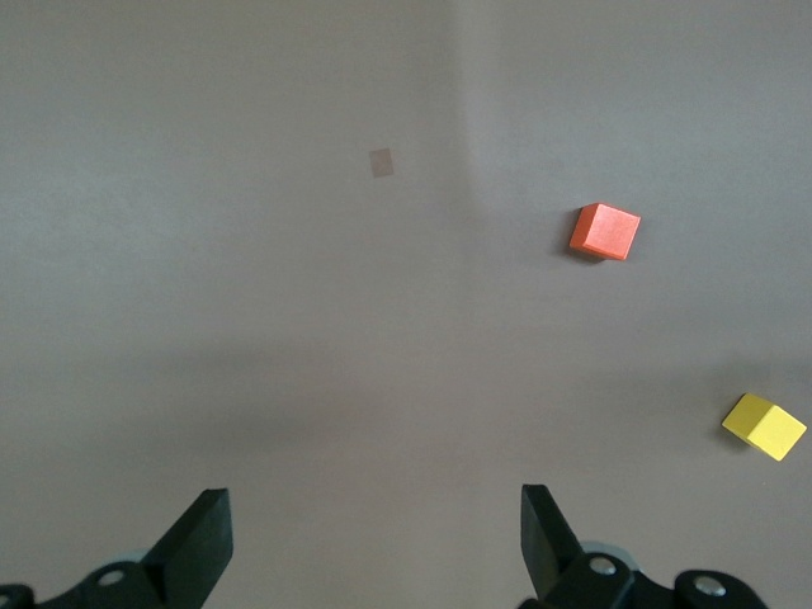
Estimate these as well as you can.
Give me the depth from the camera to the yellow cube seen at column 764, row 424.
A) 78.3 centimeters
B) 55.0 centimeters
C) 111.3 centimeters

B

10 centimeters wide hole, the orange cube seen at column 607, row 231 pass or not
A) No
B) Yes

B

